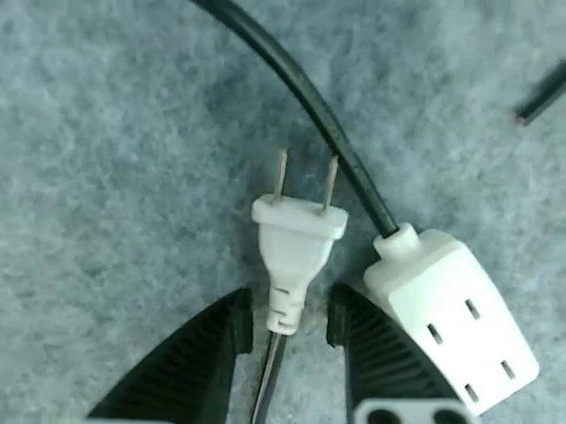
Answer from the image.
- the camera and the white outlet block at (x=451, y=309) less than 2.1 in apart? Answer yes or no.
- No
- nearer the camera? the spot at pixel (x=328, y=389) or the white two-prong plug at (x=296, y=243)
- The white two-prong plug at (x=296, y=243)
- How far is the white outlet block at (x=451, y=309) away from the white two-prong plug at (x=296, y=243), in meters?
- About 0.043 m
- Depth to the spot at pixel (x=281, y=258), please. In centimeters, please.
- About 9.9 cm
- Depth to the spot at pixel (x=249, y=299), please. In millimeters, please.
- About 114 mm
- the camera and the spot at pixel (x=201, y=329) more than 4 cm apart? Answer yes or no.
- Yes
